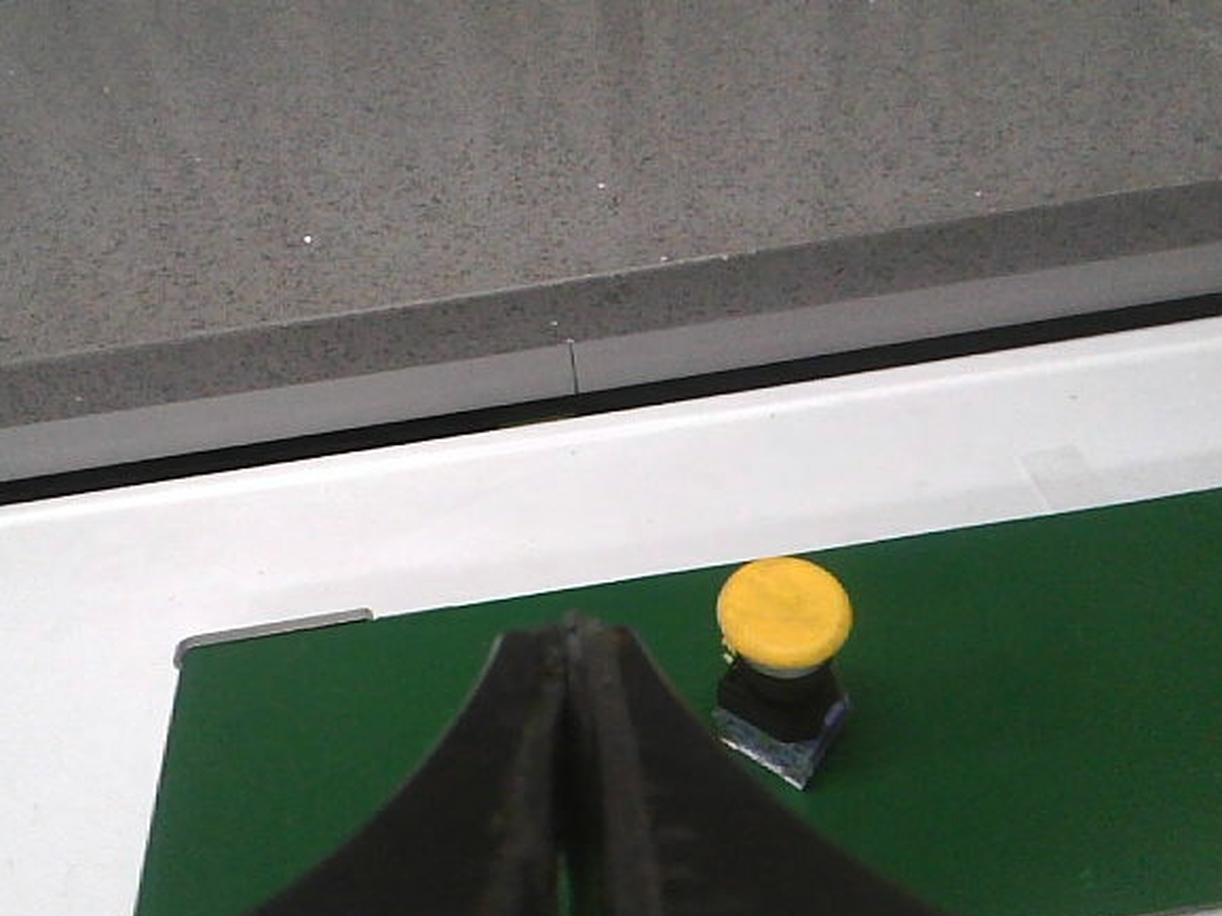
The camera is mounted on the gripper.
Query: For my lab report, what is the width of the yellow button? A rough figure will do. Tell me briefly.
Result: Around 4 cm across.
Query: How far is the small green board from where the picture was taken? A rough figure will do. Tell me briefly.
Result: Roughly 33 cm from the viewpoint.
